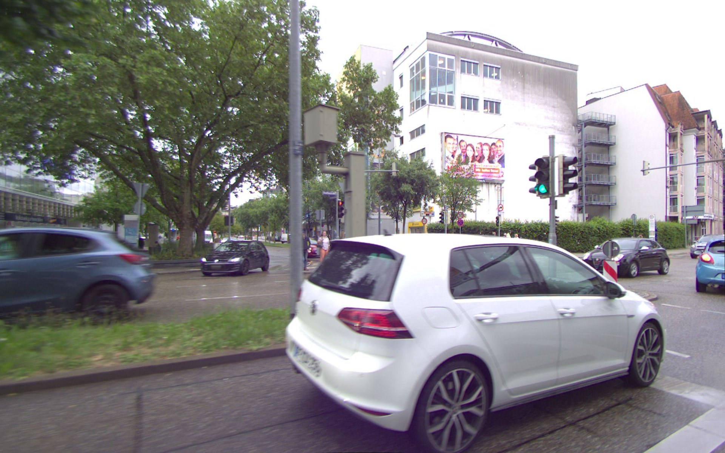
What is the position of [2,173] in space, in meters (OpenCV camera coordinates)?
(-37.50, -5.52, 38.45)

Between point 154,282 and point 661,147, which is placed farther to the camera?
point 661,147

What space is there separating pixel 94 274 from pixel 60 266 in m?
0.45

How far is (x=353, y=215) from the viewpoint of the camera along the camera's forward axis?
5.97 meters

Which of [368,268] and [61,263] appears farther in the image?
[61,263]

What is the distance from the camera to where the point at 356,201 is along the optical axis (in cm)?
599

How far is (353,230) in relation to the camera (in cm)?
595

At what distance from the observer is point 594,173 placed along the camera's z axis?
58552 mm

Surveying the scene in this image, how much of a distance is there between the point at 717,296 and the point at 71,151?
35748 millimetres

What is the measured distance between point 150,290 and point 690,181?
69352mm

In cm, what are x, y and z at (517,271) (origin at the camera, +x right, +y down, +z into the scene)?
(124, 34, 303)

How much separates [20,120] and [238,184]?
20.8 m

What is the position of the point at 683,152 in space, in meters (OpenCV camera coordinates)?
(45.35, -10.47, 52.95)

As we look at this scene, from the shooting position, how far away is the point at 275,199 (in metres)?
51.2

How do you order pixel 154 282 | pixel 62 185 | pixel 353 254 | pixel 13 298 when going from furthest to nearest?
pixel 62 185 > pixel 154 282 > pixel 13 298 > pixel 353 254

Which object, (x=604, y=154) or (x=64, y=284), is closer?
(x=64, y=284)

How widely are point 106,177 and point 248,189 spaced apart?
12.4 metres

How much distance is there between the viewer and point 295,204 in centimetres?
527

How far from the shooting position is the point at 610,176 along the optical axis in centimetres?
5619

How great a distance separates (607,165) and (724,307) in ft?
190

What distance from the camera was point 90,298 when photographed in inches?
224

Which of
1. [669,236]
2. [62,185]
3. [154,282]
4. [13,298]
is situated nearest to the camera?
[13,298]

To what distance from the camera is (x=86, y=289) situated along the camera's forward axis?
18.5 feet
